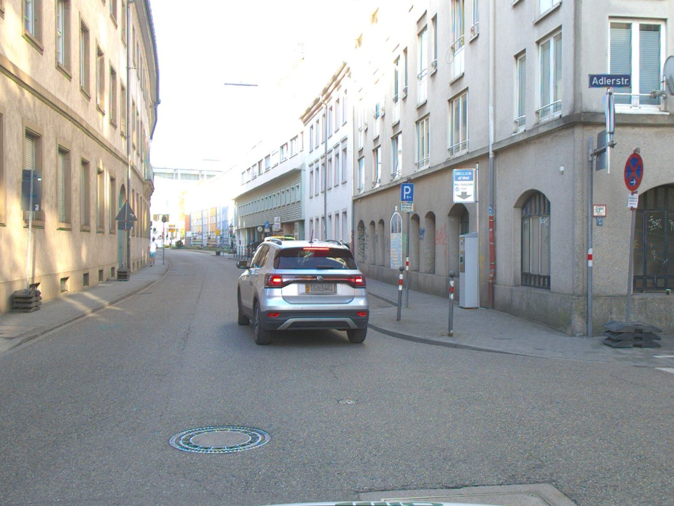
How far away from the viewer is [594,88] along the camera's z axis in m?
11.7

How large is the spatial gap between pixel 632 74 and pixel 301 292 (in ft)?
19.4

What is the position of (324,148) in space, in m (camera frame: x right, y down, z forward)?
(-0.75, -6.10, 41.47)

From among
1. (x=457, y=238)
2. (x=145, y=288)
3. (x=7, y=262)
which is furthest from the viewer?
(x=145, y=288)

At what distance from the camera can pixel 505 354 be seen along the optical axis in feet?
31.1

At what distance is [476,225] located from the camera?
16.6m

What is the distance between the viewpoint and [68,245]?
65.0 ft

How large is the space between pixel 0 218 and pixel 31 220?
6.75 feet

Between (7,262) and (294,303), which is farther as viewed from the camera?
(7,262)

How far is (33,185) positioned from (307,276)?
8435mm

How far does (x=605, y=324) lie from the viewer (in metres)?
11.7

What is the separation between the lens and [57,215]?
18633mm

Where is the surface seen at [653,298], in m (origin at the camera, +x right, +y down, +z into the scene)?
(5.56, 0.76, 11.80)

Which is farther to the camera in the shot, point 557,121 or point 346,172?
point 346,172

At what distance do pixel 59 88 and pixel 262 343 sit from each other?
12175 mm

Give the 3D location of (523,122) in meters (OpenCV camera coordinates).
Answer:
(3.95, -2.63, 14.26)

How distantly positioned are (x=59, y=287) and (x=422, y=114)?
11.7 meters

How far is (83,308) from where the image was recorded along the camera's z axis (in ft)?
52.8

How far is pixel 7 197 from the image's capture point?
48.4 ft

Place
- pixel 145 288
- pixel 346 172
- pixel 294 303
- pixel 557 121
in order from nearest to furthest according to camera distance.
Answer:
pixel 294 303, pixel 557 121, pixel 145 288, pixel 346 172

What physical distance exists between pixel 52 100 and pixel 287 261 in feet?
36.5

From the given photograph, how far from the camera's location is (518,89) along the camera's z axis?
14.3m

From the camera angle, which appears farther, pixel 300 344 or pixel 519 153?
pixel 519 153
